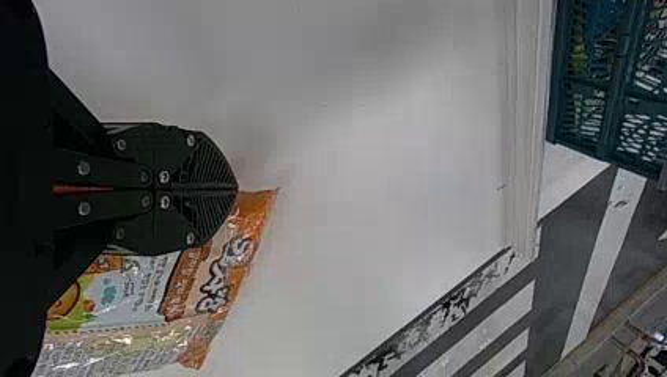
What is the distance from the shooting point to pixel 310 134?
0.268 metres

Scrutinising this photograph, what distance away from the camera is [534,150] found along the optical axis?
0.377 metres

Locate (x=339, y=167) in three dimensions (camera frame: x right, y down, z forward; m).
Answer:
(0.000, -0.017, 0.298)

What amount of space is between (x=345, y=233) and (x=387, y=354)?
2175 millimetres

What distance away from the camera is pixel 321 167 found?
0.289m

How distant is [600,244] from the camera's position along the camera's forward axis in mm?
3313

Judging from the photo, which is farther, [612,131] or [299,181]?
[612,131]

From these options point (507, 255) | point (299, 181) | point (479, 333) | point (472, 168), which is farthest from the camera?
point (479, 333)

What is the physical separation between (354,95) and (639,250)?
17.934 feet

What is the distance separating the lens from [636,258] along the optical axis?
4.351 m

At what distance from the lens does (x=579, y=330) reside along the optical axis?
4.822 metres

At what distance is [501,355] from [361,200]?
3982 millimetres

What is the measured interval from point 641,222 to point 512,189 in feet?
14.394

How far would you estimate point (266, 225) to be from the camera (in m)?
0.290

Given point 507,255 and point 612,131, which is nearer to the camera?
point 612,131

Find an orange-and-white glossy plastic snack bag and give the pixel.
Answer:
(187, 289)

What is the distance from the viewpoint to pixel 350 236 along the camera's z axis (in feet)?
1.143

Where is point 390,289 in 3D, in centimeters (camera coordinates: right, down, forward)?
(6.6, 13.0, 43.2)
